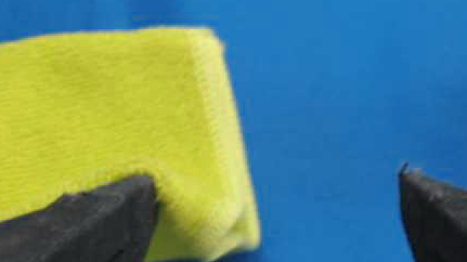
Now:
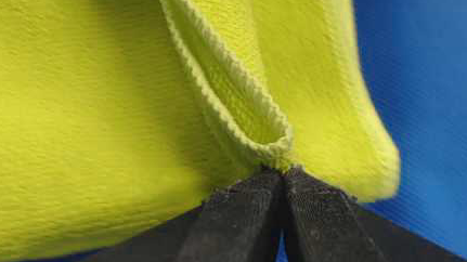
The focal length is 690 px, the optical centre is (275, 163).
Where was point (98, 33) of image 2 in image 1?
out of view
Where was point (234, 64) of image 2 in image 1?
out of view
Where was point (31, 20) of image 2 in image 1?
out of view
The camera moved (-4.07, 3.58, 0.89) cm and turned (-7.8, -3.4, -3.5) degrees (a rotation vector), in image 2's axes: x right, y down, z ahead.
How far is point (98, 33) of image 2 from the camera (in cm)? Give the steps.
Match in image 1: out of view, so can't triangulate
Estimated depth ~ 18.8 cm
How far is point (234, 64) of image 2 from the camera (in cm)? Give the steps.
Match in image 1: out of view, so can't triangulate
Estimated depth ~ 16.2 cm
